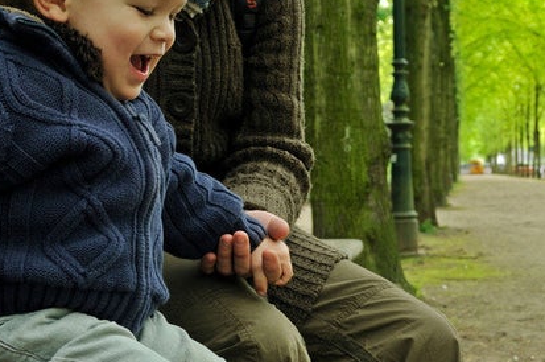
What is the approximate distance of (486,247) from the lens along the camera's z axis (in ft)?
36.1

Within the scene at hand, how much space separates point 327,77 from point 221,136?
340 cm

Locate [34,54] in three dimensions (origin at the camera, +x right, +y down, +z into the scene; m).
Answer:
(-0.40, -0.22, 1.65)

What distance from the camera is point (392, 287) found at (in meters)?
2.29

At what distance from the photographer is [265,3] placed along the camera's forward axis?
2.55 m

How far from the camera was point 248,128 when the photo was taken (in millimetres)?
2572

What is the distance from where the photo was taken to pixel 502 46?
34.4m

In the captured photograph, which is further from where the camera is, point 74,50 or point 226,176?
point 226,176

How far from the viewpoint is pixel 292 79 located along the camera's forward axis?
102 inches

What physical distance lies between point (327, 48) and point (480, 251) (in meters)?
5.35

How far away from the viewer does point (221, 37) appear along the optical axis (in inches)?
96.5

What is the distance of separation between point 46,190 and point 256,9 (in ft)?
3.60

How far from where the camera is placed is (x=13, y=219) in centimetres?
156

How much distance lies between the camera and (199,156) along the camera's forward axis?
2.49m

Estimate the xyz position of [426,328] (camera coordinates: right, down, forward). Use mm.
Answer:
(349, 332, 2135)

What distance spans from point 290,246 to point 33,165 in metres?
0.87

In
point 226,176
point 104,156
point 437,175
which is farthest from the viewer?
point 437,175

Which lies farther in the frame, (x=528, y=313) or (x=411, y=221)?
(x=411, y=221)

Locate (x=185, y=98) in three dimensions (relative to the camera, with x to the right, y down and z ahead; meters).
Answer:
(-0.21, -0.20, 2.36)

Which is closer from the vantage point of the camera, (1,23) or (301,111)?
(1,23)

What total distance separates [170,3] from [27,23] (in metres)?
0.25

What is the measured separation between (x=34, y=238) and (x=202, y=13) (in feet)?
3.33

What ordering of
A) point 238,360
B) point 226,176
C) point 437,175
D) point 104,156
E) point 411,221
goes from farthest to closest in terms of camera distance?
point 437,175 → point 411,221 → point 226,176 → point 238,360 → point 104,156
